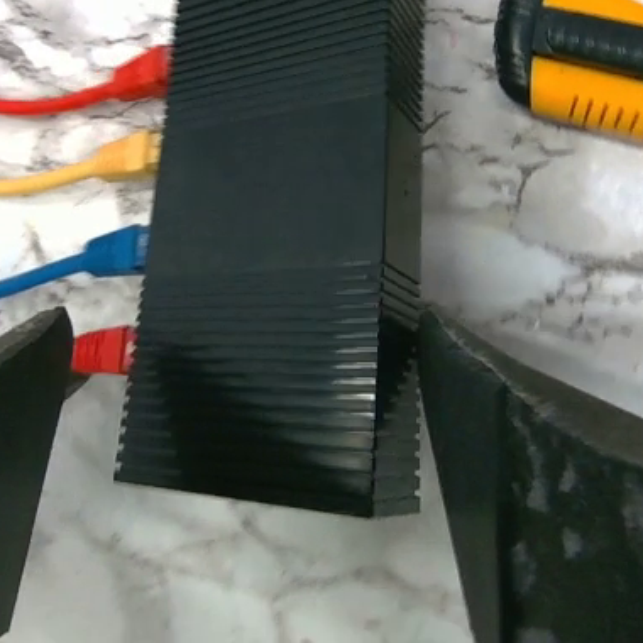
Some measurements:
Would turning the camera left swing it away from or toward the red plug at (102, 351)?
Toward
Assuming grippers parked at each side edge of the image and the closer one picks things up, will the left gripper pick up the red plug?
Yes
